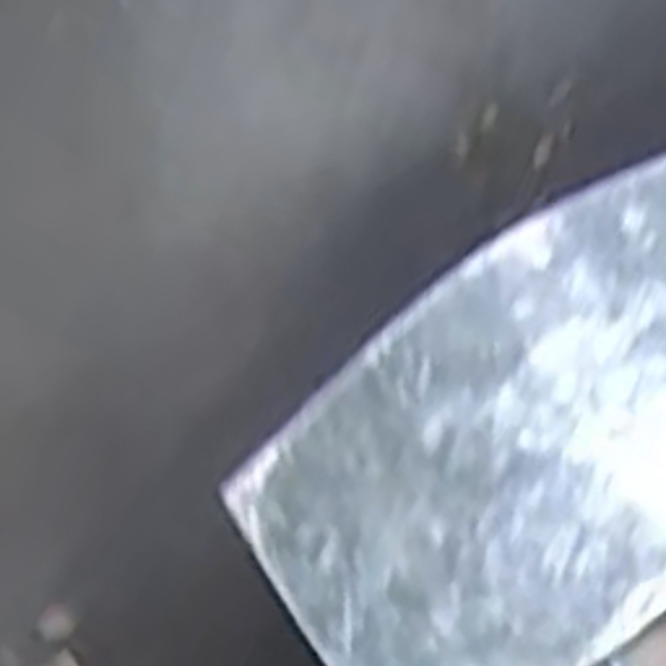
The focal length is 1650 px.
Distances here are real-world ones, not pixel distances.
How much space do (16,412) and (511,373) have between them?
0.344 feet

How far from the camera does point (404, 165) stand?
0.35 meters

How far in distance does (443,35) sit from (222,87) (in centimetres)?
4.6

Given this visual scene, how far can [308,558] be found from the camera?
360 mm

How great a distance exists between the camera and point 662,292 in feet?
1.14

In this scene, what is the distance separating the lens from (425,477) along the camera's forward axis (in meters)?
0.35

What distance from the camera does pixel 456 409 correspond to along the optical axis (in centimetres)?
34.9

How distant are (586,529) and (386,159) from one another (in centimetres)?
8.8

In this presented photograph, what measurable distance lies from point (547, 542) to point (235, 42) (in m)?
0.12

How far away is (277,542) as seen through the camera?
0.36m

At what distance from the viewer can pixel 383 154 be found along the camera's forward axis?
343mm

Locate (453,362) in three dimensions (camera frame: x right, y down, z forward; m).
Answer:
(0.026, 0.006, 0.355)

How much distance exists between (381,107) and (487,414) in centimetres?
6.7

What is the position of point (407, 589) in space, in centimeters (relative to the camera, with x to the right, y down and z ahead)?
(1.6, 5.4, 34.3)

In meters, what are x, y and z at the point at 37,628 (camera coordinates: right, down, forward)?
(-0.080, 0.080, 0.447)

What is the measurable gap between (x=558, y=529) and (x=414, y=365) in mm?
52

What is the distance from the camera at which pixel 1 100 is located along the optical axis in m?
0.27

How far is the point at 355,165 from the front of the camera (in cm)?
34.2
